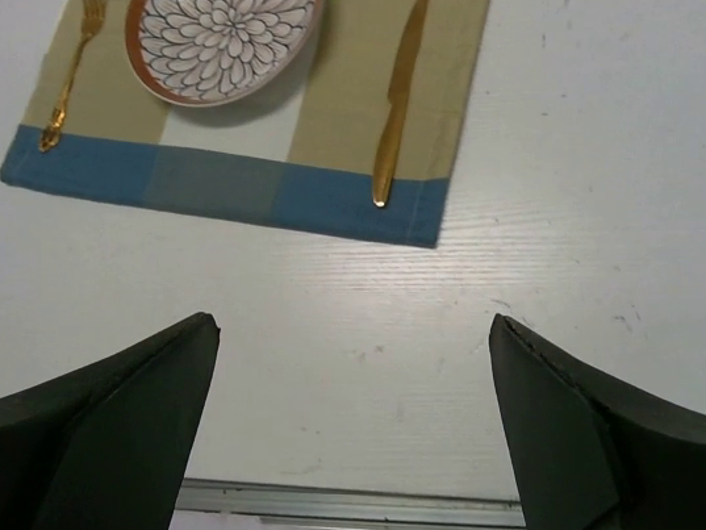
What depth does the camera see pixel (471, 253) at, in mm? Roughly is fine. Answer: 406 millimeters.
Has pixel (391, 405) got more than 200 millimeters of space between it and the camera? Yes or no? Answer: Yes.
I want to know how far the plate near (226, 16) is from the camera. Report lengths in mm. Roughly is fine. Answer: 518 millimeters.
Work out how far pixel (138, 355) is from the camera's viewpoint. Report lengths in mm. Roughly is fine. Answer: 109 millimeters.
